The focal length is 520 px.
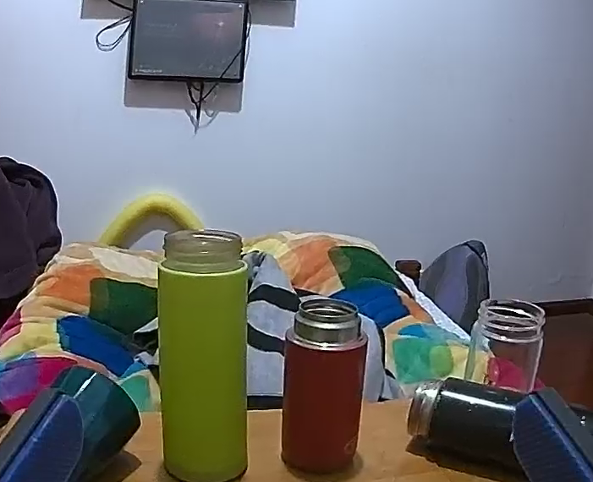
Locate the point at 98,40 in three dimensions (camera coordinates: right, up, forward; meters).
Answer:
(-0.702, 0.713, 1.654)

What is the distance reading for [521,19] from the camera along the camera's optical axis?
199.0cm

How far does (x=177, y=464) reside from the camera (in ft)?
1.147

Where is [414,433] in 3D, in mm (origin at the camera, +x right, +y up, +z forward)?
(98, -159, 402)

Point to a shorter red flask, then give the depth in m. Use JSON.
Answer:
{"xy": [322, 389], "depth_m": 0.360}

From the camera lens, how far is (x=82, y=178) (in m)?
1.768

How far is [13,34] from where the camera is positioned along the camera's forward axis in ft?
5.139

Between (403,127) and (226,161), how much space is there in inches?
27.77

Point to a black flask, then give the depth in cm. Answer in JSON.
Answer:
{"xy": [464, 423], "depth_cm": 37.7}

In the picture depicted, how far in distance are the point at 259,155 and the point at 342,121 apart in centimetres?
34.1

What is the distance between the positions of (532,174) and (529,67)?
19.30 inches

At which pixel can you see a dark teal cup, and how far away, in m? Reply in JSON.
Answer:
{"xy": [101, 427], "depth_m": 0.323}

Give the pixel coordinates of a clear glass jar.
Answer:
(508,344)

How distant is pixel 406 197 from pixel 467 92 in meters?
0.516

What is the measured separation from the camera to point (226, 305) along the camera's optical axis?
0.334 m

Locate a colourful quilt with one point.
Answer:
[367, 309]

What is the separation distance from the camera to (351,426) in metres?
0.375

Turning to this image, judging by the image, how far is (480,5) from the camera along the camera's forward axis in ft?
6.339

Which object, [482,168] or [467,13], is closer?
[467,13]

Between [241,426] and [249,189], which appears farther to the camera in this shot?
[249,189]

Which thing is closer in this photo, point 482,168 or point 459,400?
point 459,400

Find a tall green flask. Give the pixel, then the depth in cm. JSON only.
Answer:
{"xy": [204, 368], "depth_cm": 33.7}

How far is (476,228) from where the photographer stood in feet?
7.164
